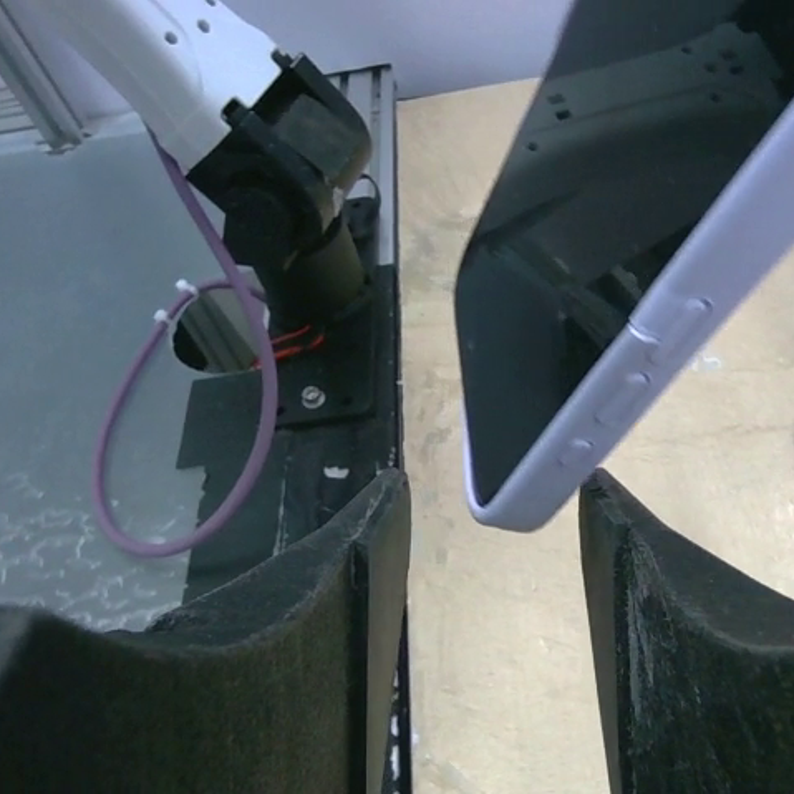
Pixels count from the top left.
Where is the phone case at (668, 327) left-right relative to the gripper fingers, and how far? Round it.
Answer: right 0.02 m
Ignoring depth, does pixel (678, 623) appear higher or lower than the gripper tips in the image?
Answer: lower
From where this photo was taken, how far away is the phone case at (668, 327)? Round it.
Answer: about 0.09 m
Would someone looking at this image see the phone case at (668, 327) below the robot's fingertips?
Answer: no
